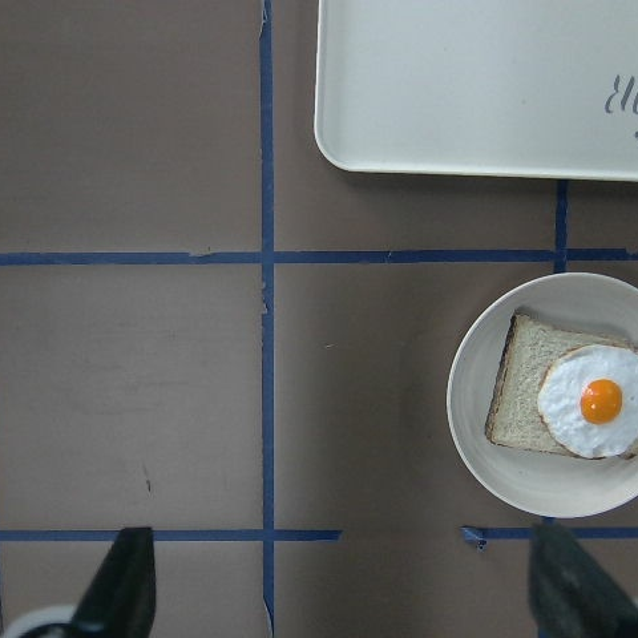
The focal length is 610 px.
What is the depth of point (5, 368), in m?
0.521
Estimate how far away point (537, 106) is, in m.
0.495
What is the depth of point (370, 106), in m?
0.495
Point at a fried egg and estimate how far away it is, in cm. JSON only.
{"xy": [598, 388], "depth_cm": 48.8}
